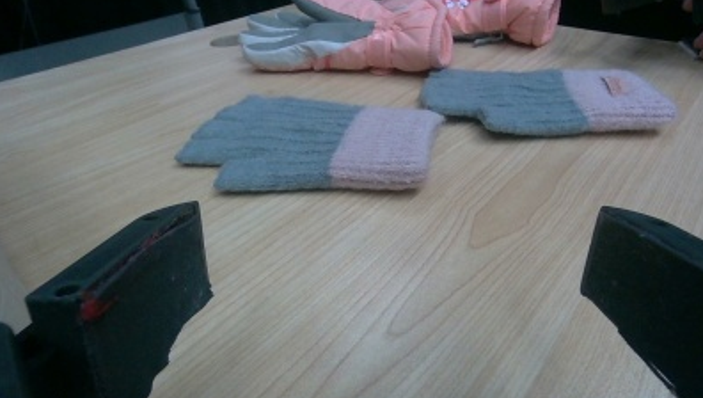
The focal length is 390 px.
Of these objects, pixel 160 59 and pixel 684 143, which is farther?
pixel 160 59

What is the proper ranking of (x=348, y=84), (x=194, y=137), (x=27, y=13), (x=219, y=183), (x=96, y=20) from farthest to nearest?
1. (x=96, y=20)
2. (x=27, y=13)
3. (x=348, y=84)
4. (x=194, y=137)
5. (x=219, y=183)

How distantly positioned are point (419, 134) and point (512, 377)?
0.14m

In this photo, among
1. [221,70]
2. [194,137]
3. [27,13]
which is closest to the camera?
[194,137]

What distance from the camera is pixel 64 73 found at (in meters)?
0.40

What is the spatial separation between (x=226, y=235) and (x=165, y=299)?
120mm

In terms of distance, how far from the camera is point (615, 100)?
251 mm

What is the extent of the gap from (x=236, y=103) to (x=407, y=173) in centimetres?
15.5

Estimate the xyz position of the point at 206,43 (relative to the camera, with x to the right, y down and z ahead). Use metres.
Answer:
(-0.171, -0.183, 0.459)

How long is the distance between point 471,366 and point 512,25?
0.35 meters

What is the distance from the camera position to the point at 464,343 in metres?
0.14

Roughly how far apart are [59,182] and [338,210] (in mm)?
178

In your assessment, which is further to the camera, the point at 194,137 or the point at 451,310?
the point at 194,137

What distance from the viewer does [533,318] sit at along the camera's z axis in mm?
144

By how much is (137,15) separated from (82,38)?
0.519 feet

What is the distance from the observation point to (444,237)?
182mm

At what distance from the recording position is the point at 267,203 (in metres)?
0.21

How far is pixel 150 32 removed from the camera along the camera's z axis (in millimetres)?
1151

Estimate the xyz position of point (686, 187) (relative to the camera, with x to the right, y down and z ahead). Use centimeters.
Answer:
(17.7, -0.6, 19.9)

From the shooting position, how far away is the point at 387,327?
145mm

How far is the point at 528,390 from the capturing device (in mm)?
123

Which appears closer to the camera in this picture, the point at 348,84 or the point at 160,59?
the point at 348,84

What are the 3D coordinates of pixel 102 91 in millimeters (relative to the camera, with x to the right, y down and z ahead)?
(-230, -99, 359)
